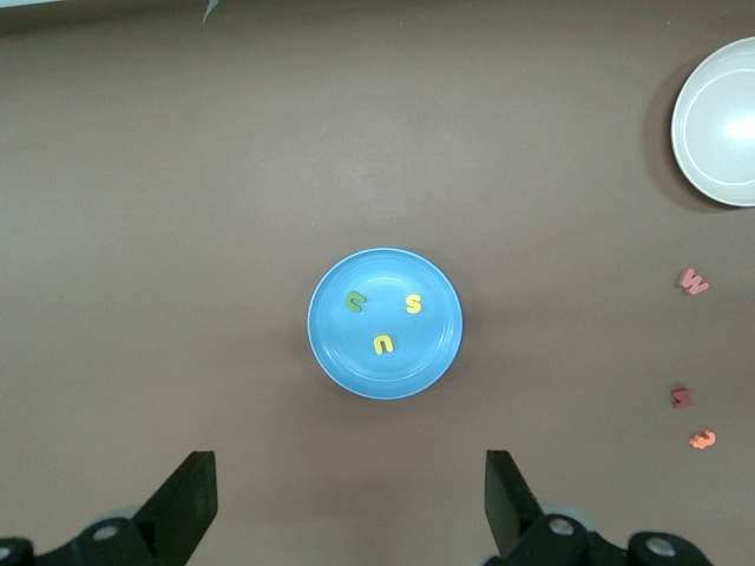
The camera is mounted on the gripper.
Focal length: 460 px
Query: Which way should I jog the tool to line it up with the blue plate located at (383, 321), left or right?
Result: right
Query: Checking: how far is the blue plate located at (383, 321) from my camera right now? Give it in mm. Roughly is fine.
Result: 601
